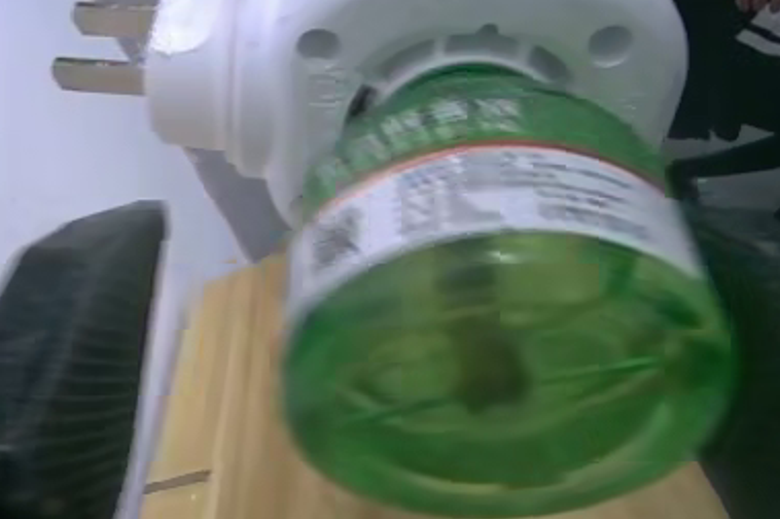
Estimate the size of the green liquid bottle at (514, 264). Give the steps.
Real size ≈ 4.7 cm
Edges: (498, 517), (527, 81)
Apparent size = √((527 − 498)² + (517 − 81)²) = 437 px
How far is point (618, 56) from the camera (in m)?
0.106
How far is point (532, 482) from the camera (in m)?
0.083
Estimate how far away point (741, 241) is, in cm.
7.6
